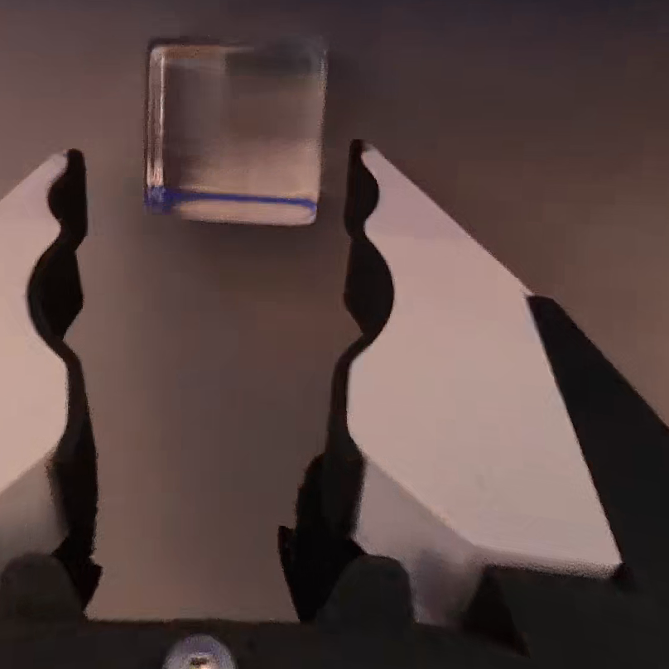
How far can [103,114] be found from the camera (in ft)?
0.530

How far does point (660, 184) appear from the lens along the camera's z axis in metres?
0.183

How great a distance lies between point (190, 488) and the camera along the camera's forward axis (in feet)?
0.693

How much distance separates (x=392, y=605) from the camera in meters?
0.064

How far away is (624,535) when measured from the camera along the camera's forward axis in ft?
0.241

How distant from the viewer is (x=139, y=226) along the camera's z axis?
0.176 metres

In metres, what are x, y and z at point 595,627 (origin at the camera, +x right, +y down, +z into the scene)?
(0.021, 0.023, 0.067)

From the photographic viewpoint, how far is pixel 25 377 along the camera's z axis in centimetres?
7.7

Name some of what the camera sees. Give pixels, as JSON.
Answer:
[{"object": "small clear cube", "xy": [234, 131]}]

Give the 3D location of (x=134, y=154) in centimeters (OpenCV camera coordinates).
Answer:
(-5.4, -4.9, 16.7)

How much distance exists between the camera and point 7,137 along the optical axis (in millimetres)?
162
